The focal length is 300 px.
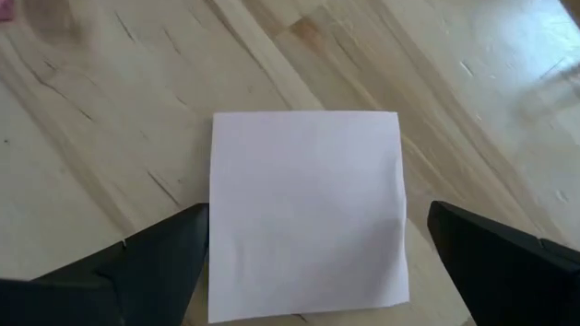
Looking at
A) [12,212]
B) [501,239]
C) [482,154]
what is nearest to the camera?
[501,239]

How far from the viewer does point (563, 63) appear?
0.14 metres

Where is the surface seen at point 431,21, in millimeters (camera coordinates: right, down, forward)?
(65, -65, 135)

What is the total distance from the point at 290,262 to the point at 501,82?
124mm

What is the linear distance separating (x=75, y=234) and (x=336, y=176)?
0.10 m

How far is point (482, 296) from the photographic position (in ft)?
0.26

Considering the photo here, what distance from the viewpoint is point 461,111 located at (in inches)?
5.13

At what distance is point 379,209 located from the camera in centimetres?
11.7

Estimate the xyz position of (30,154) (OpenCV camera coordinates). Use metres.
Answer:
(-0.095, -0.003, 0.111)

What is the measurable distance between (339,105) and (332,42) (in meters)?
0.03

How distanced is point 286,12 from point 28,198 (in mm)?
123

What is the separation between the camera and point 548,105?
0.443 ft

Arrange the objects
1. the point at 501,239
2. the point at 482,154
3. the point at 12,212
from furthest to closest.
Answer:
1. the point at 482,154
2. the point at 12,212
3. the point at 501,239

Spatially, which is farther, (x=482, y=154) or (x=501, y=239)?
(x=482, y=154)

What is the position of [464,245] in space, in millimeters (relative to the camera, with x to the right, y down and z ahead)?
(51, 24, 86)

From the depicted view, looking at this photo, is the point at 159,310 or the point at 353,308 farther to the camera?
the point at 353,308

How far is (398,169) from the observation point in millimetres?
121

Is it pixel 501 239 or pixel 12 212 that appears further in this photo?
pixel 12 212

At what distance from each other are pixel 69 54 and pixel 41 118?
27mm

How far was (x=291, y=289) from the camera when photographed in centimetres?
11.0

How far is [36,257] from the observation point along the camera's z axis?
0.11m

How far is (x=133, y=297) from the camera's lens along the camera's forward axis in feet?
0.21

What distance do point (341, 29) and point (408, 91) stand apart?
4.0cm
